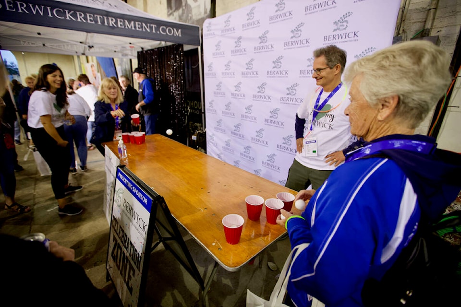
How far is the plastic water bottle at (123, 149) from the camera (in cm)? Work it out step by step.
Endpoints: (120, 138), (123, 158)
Actual span ≈ 22.2 cm
Apparent span = √((123 − 120)² + (158 − 138)²) = 20 px
Focal length ≈ 200 px
Depth = focal length × actual span ÷ apparent span = 200 × 22.2 ÷ 20 = 222.0 cm
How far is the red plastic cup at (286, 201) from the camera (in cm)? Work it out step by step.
Endpoints: (286, 191), (286, 211)
Actual span ≈ 11.5 cm
Apparent span = 211 − 191 = 20 px
Depth = focal length × actual span ÷ apparent span = 200 × 11.5 ÷ 20 = 115.0 cm
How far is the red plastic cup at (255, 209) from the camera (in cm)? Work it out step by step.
Endpoints: (254, 194), (254, 221)
Actual span ≈ 15.6 cm
Apparent span = 221 − 194 = 27 px
Depth = focal length × actual span ÷ apparent span = 200 × 15.6 ÷ 27 = 115.6 cm
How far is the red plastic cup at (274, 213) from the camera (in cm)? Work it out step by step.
Endpoints: (274, 198), (274, 224)
Actual span ≈ 15.0 cm
Apparent span = 224 − 198 = 26 px
Depth = focal length × actual span ÷ apparent span = 200 × 15.0 ÷ 26 = 115.4 cm
